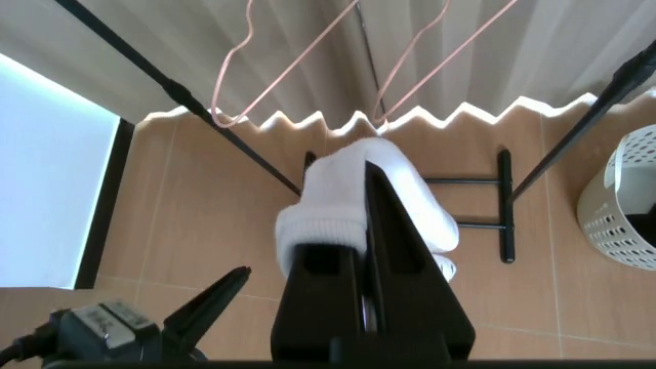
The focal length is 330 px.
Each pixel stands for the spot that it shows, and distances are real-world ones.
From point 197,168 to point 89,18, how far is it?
1174 millimetres

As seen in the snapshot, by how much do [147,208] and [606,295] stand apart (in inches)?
73.61

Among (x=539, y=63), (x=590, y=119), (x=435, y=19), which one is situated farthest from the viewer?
(x=539, y=63)

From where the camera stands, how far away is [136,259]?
1.575 metres

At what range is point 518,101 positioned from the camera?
1.255 metres

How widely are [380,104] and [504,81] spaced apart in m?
0.411

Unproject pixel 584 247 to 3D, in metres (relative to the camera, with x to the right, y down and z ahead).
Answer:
(0.847, 0.204, 1.079)

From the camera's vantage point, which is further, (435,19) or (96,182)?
(96,182)

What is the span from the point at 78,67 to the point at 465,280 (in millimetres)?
1659

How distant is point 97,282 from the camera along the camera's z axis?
1.603 metres

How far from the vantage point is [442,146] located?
4.292 ft

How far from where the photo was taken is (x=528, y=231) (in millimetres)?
1139

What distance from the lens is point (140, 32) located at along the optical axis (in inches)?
40.68

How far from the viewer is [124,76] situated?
4.379 ft

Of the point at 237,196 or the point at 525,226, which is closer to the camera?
the point at 525,226

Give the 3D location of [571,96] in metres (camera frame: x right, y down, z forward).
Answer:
(0.856, -0.306, 1.151)

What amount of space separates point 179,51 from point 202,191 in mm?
677

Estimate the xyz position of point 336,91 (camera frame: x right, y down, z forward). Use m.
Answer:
(0.043, -0.347, 1.244)

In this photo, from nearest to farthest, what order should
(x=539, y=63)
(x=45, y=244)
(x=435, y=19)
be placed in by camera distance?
(x=435, y=19) → (x=539, y=63) → (x=45, y=244)

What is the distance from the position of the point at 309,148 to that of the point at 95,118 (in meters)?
1.059

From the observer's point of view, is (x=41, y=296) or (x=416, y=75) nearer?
(x=416, y=75)

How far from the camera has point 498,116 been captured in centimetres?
127.3

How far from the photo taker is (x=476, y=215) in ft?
3.941
